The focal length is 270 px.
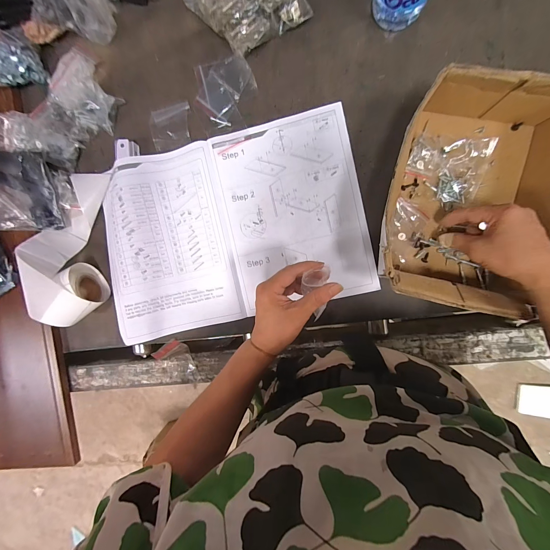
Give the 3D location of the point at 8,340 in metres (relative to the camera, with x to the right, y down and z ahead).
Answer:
(-0.479, 0.118, 0.488)

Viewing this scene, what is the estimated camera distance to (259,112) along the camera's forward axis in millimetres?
417

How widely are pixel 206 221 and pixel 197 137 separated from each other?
0.431 feet

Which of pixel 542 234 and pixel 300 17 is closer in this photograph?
pixel 542 234

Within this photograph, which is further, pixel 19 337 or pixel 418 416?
pixel 19 337

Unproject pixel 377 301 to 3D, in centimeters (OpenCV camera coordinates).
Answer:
(15.6, 4.1, 41.2)

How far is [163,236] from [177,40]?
1.013ft

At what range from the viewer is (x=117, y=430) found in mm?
1568

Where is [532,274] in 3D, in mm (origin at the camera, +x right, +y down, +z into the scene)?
(255, 0, 269)

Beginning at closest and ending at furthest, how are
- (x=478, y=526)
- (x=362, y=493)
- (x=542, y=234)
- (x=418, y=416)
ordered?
(x=478, y=526), (x=362, y=493), (x=418, y=416), (x=542, y=234)

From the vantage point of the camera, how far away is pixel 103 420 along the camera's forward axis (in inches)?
59.48

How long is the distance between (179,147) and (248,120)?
118mm

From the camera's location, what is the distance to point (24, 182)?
438 mm

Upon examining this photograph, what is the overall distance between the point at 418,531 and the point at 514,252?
275 millimetres

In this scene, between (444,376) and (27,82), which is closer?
(444,376)

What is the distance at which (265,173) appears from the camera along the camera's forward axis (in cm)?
41.8

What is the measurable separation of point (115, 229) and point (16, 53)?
0.32 meters

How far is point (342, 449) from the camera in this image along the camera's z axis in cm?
18.2

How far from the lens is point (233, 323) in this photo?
17.11 inches

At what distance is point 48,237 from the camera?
17.43 inches

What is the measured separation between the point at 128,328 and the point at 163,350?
0.07 metres

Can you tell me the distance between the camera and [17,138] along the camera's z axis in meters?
0.44

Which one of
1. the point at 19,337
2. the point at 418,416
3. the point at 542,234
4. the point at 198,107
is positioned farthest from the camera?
the point at 19,337
